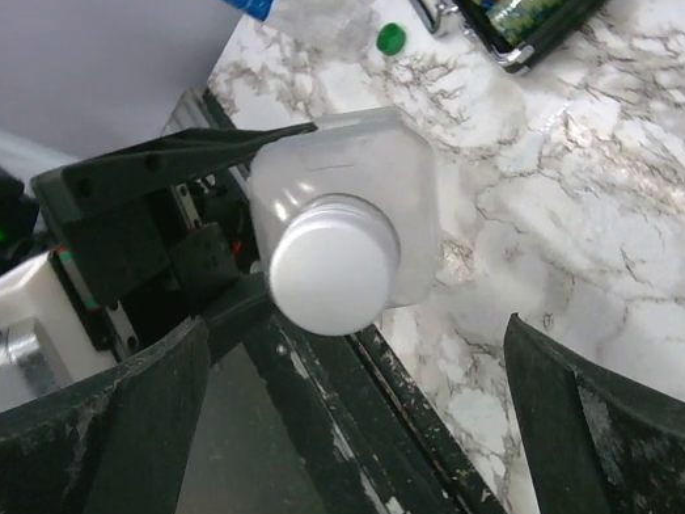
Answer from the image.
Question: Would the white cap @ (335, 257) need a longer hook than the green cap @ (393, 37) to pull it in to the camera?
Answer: no

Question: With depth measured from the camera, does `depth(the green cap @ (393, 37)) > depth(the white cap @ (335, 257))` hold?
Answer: yes

